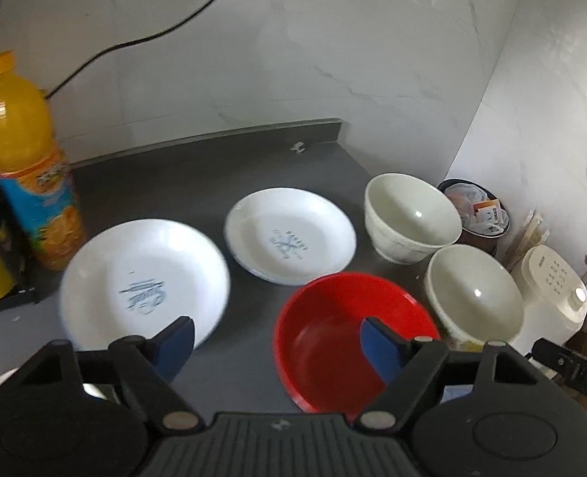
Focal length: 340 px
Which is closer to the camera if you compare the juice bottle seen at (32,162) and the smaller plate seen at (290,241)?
The juice bottle, by the look of it.
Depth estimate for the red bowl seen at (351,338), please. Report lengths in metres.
Approximately 0.358 m.
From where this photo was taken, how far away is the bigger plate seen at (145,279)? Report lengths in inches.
Its depth is about 15.2 in.
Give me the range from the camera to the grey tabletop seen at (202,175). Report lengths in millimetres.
The camera is 543 mm from the grey tabletop seen at (202,175).
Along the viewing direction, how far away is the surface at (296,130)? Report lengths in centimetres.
Estimated at 61.8 cm.
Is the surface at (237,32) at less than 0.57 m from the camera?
Yep.
